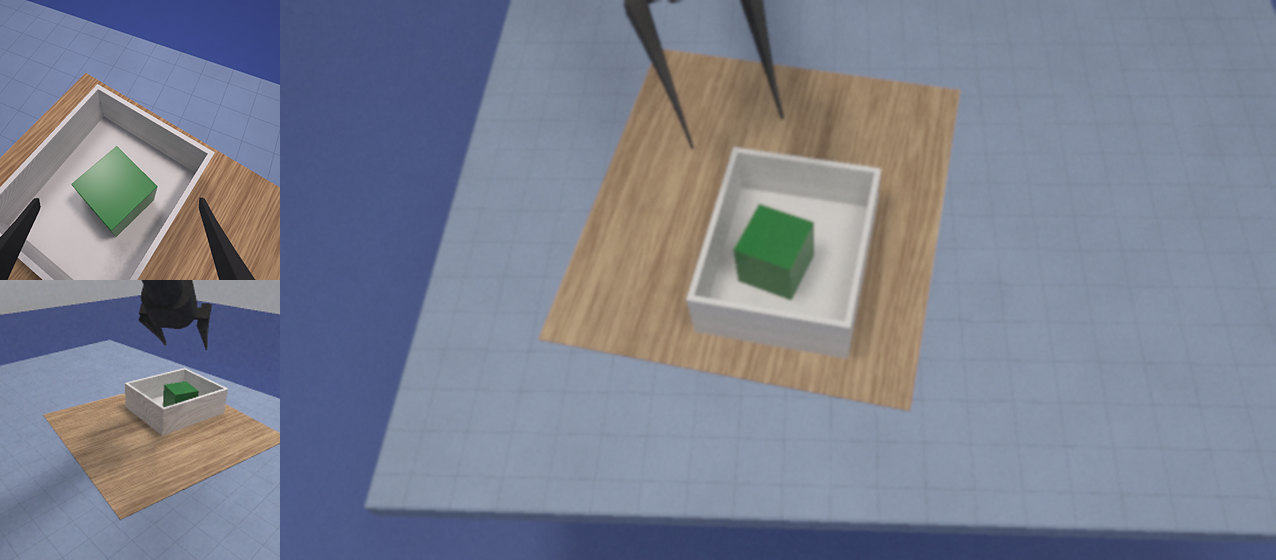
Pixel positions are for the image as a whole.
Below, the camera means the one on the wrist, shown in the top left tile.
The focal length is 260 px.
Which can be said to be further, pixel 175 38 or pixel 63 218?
pixel 175 38

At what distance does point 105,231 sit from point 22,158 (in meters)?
0.133

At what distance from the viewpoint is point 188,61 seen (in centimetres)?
38.0

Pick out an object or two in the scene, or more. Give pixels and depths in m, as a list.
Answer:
- cube [116, 190]: 0.233 m
- bin [65, 214]: 0.277 m

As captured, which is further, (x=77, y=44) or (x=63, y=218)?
(x=77, y=44)

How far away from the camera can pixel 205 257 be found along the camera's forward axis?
0.264m

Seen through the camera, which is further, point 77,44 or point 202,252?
point 77,44

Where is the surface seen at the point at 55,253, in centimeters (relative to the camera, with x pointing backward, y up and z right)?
(-26.0, -11.5, -8.6)

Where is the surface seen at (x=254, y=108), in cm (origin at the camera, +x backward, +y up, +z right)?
(-34.5, 4.1, 15.1)

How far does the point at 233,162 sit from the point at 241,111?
76 millimetres

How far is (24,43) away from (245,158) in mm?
356

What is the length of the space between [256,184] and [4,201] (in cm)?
26.6

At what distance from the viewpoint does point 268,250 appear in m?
0.268

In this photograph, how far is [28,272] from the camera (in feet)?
0.838

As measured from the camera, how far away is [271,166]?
0.310 m

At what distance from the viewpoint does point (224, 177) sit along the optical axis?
0.301 metres

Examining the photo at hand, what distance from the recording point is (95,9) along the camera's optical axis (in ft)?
4.619

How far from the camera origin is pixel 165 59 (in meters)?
0.381
